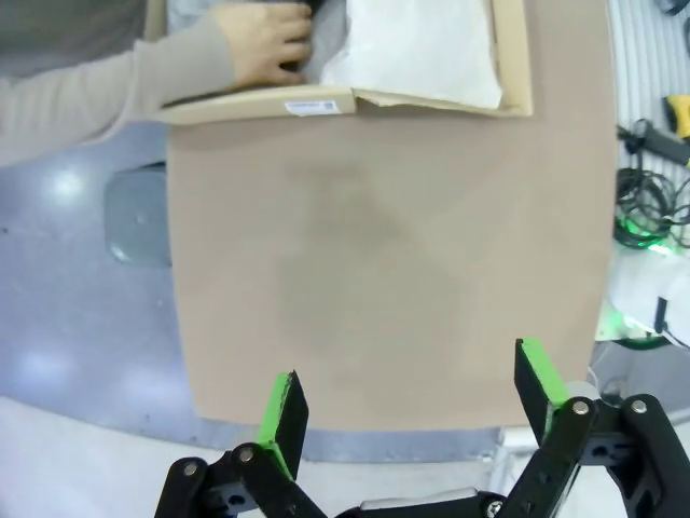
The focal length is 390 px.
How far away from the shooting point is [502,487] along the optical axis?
1550 mm

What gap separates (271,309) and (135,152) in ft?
4.066

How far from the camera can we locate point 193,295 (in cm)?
49.9

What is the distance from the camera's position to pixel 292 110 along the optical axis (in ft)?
1.280

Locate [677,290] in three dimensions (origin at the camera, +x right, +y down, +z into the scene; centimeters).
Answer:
(49.7, 3.8, 43.8)

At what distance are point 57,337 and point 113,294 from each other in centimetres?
52.0

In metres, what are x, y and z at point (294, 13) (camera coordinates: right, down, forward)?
(-0.050, -0.242, 0.321)

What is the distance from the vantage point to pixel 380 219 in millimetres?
469

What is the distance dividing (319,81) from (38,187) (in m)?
1.778

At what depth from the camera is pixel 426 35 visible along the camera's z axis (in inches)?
13.17

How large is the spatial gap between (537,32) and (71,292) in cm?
195.0

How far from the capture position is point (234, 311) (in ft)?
1.645

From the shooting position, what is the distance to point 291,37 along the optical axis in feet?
1.088

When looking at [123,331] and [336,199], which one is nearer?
[336,199]

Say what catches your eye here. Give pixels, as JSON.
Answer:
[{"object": "box", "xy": [345, 101]}]

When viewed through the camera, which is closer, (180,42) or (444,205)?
(180,42)

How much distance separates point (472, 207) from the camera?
0.462 meters
